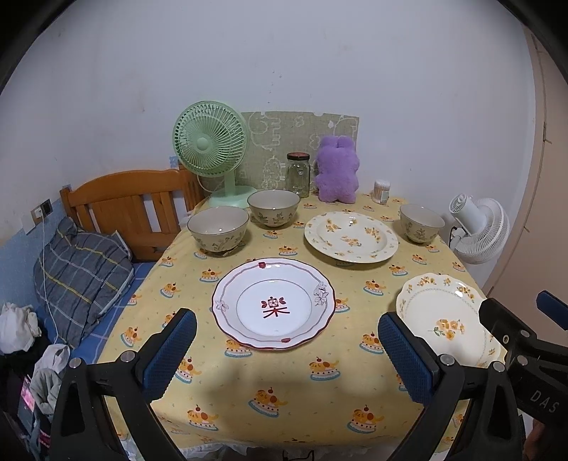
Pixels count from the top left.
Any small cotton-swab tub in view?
yep
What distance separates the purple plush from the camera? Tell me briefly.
Maybe 0.615 metres.
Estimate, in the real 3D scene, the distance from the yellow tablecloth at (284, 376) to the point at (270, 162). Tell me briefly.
Best guess: 0.652 metres.
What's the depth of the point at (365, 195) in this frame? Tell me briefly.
About 0.721 metres.
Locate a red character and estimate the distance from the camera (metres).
(273, 303), 0.325 metres
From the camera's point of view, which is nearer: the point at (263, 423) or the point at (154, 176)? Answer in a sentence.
The nearer one is the point at (263, 423).
